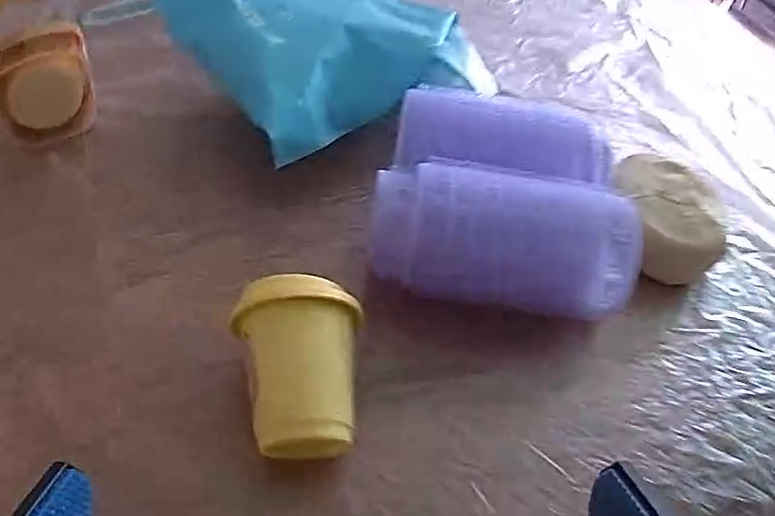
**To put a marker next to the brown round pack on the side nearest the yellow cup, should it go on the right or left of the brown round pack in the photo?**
right

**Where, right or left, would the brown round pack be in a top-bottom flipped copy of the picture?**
left

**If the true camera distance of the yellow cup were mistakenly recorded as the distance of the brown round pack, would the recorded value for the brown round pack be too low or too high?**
too low

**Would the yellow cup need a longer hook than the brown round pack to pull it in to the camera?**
no

